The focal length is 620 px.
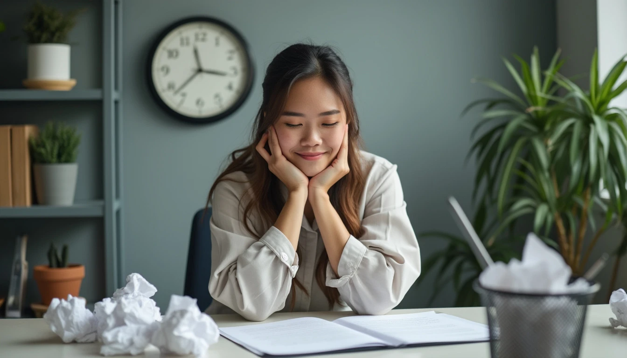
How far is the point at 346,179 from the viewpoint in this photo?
1.71 m

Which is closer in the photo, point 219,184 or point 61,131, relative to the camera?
point 219,184

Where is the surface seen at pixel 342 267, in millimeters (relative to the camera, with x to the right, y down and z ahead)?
(68, 209, 1470)

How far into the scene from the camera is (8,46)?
2.81 m

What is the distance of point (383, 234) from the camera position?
154 cm

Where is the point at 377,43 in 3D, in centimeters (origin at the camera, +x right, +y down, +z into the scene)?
(31, -66, 302)

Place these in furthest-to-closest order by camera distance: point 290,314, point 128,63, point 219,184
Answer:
point 128,63 > point 219,184 > point 290,314

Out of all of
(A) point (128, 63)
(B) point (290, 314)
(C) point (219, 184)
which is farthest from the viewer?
(A) point (128, 63)

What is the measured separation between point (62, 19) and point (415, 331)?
2.18 meters

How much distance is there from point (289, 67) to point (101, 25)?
1.65 m

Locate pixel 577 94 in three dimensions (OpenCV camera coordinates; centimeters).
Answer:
(97, -31, 228)

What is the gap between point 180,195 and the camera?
296cm

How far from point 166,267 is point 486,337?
2100 mm

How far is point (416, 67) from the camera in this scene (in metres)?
3.03

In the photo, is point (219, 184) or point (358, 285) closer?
point (358, 285)

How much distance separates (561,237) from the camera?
2.50m

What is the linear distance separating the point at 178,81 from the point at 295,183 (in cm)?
150

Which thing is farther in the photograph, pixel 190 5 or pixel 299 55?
pixel 190 5

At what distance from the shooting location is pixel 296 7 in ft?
9.78

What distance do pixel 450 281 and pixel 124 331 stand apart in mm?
2330

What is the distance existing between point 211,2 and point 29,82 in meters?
0.90

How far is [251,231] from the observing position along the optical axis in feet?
5.21

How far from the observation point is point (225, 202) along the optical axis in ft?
5.26
